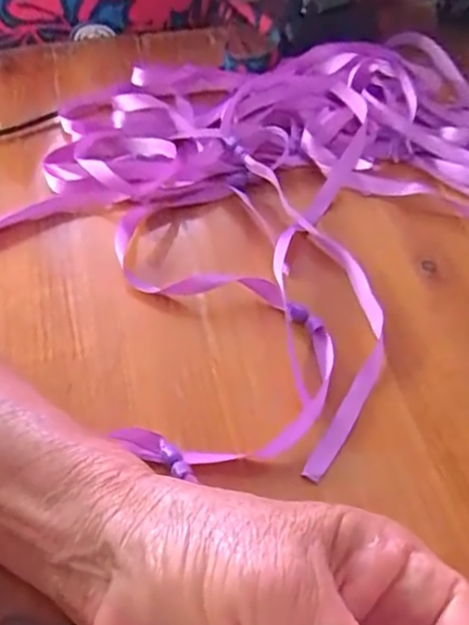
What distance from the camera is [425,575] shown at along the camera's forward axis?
142mm

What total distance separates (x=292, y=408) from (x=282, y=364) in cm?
3.1

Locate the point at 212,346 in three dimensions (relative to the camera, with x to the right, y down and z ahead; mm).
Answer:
(-11, 20, 314)

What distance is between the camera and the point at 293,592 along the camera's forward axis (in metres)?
0.12

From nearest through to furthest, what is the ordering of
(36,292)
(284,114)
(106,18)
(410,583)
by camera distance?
(410,583), (36,292), (284,114), (106,18)

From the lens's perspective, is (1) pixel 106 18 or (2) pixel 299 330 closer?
(2) pixel 299 330

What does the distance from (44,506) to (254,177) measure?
0.872ft

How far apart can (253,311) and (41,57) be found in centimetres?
29.0

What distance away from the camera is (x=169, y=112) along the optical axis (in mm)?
424

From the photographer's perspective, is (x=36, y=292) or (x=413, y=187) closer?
(x=36, y=292)

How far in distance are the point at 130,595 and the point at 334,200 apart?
0.30m

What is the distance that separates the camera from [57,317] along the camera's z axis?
12.83 inches

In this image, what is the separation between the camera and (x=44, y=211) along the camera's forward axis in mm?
389

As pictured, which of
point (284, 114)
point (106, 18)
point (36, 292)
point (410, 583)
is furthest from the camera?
point (106, 18)

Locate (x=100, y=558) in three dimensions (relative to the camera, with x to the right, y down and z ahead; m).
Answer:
(-0.038, 0.069, 0.159)

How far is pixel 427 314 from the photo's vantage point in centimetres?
32.4

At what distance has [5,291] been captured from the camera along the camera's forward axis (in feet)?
1.12

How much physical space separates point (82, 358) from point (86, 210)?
115 millimetres

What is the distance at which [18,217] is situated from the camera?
38.6cm

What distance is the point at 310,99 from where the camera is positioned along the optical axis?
1.426 feet

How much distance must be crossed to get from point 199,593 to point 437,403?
0.19 meters

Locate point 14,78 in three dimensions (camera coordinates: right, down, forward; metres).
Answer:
(-0.164, -0.166, 0.498)

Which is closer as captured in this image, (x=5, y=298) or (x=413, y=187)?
(x=5, y=298)
